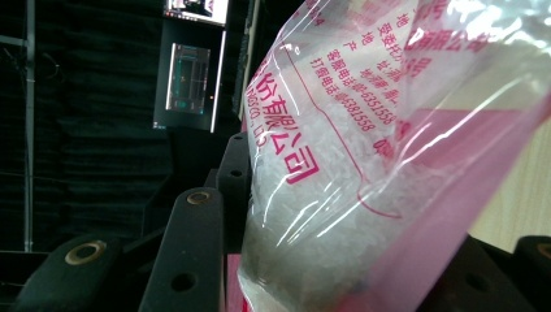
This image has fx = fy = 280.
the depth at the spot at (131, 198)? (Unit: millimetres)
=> approximately 2085 millimetres
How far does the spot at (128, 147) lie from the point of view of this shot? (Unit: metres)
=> approximately 2.004 metres
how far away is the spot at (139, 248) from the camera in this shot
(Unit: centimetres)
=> approximately 6.5 centimetres
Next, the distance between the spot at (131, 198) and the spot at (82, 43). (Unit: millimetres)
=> approximately 1101 millimetres
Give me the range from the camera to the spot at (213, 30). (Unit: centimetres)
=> approximately 165.3 centimetres
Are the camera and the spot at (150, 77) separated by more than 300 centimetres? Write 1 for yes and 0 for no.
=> 0
